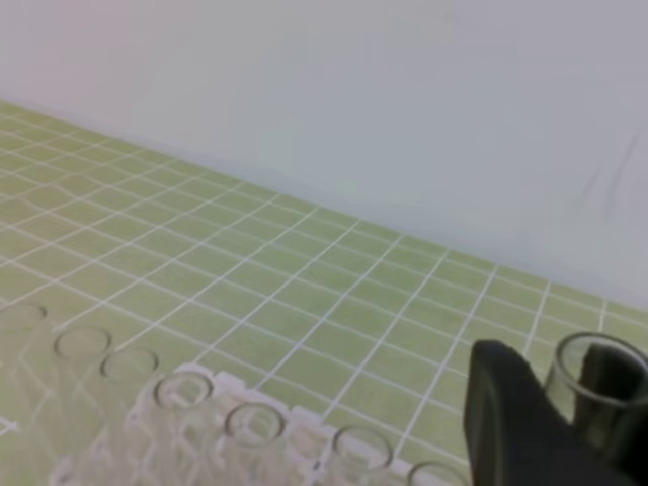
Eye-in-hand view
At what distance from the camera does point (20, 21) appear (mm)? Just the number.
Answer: 740
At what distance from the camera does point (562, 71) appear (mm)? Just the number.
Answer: 495
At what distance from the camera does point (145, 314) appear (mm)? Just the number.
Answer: 438
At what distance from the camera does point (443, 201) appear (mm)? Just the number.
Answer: 589
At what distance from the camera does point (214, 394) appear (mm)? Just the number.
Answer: 370
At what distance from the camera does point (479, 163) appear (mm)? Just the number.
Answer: 558
